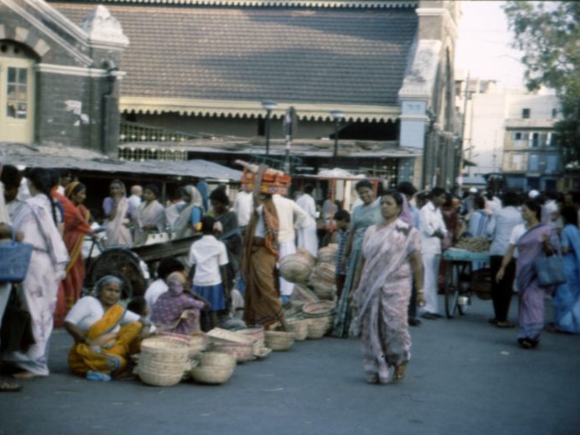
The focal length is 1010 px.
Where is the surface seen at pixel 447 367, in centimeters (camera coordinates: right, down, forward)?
(159, 151, 1021)

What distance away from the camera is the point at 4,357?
27.6ft

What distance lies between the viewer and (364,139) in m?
33.0

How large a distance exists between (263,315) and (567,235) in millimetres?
4881

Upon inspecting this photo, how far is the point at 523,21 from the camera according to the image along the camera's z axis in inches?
155

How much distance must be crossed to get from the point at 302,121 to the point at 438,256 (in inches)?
674

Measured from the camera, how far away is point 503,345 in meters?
12.0

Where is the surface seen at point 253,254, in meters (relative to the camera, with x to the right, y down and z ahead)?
(-0.41, 0.42, 11.55)

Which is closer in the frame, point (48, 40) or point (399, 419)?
point (399, 419)

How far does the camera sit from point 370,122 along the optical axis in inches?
1266

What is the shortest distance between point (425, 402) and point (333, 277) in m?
5.62

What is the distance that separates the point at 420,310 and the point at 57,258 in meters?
7.29

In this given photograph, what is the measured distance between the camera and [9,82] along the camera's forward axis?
22.7 m

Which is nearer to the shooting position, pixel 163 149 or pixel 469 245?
pixel 469 245

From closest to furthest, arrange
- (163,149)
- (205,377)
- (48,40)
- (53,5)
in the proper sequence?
(205,377)
(48,40)
(163,149)
(53,5)

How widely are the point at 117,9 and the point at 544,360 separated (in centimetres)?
2781

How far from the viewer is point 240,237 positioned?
1379 cm

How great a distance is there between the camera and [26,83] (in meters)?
22.9

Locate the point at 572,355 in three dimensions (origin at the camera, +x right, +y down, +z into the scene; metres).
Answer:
(3.21, 1.57, 11.52)

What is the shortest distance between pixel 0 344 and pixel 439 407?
11.8 ft

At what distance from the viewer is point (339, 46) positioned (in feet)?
110

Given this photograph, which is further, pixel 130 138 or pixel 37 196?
pixel 130 138

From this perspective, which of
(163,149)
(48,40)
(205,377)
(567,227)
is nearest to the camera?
(205,377)
